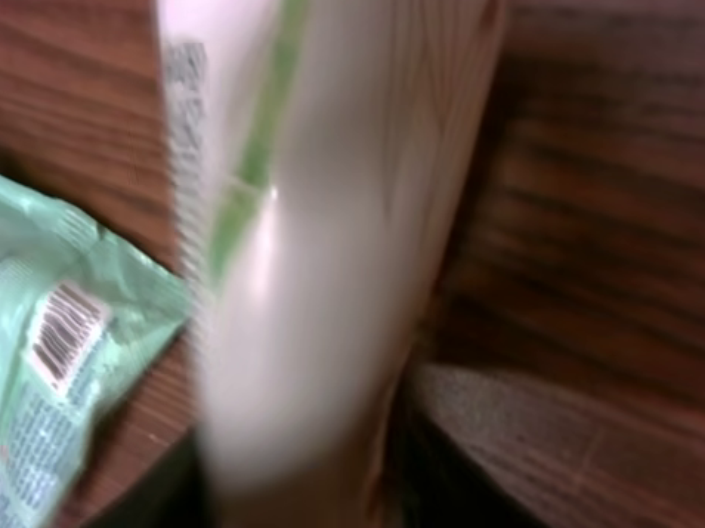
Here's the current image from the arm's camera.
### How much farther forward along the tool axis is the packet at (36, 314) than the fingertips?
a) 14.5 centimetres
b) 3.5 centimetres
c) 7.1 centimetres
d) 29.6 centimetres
b) 3.5 centimetres

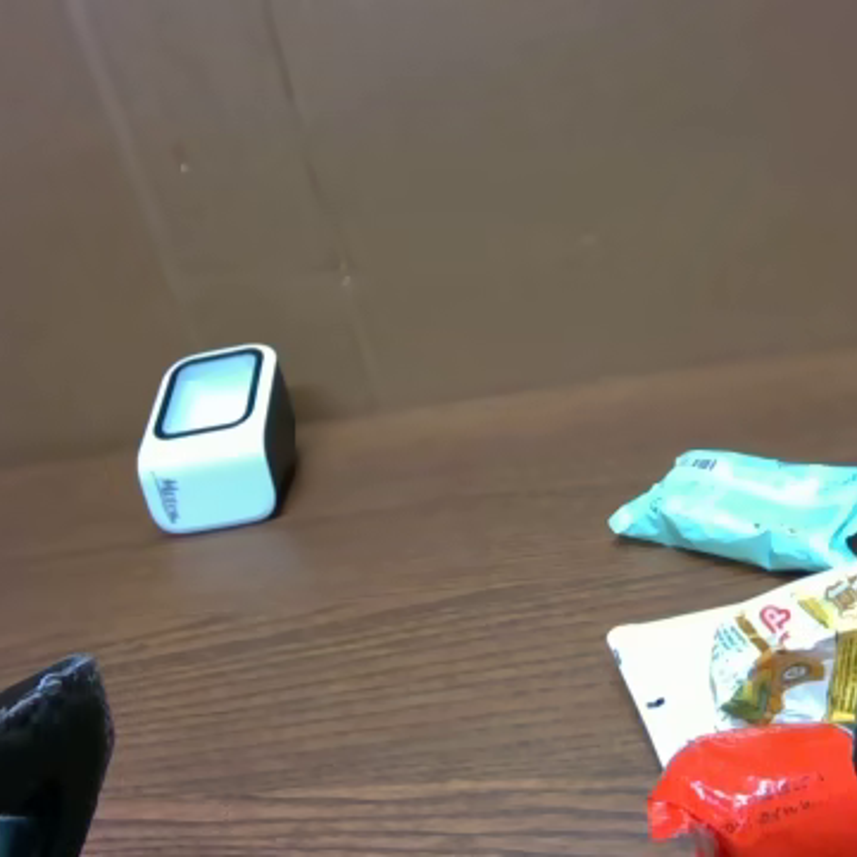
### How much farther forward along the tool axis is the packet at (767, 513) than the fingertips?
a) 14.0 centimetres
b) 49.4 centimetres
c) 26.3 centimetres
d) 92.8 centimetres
c) 26.3 centimetres

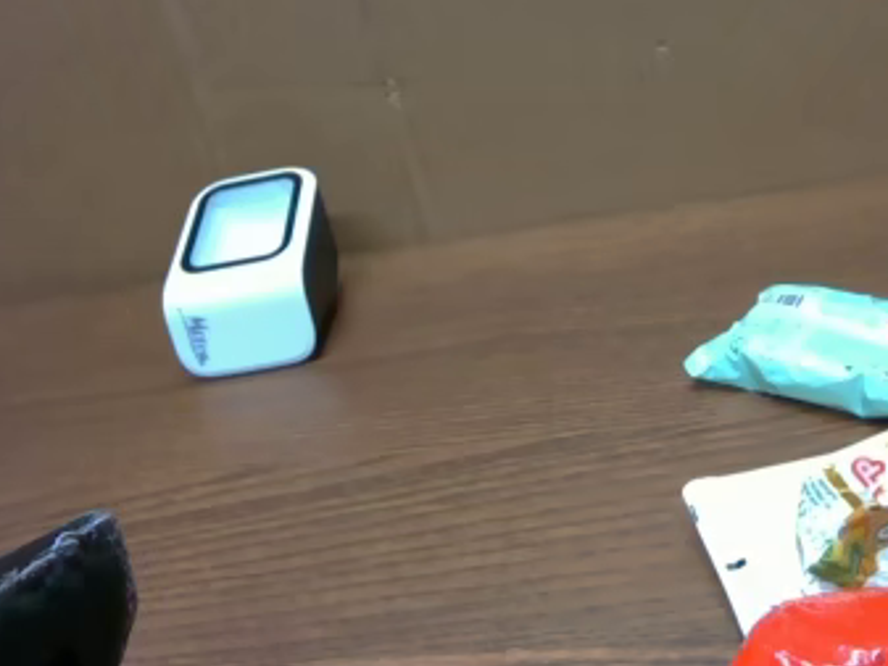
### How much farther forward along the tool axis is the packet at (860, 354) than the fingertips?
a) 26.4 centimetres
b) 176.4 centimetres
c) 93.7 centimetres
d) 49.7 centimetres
a) 26.4 centimetres

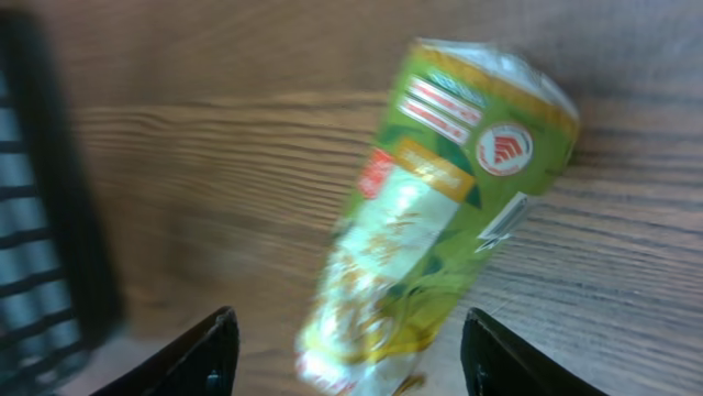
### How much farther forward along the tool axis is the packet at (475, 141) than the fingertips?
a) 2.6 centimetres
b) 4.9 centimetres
a) 2.6 centimetres

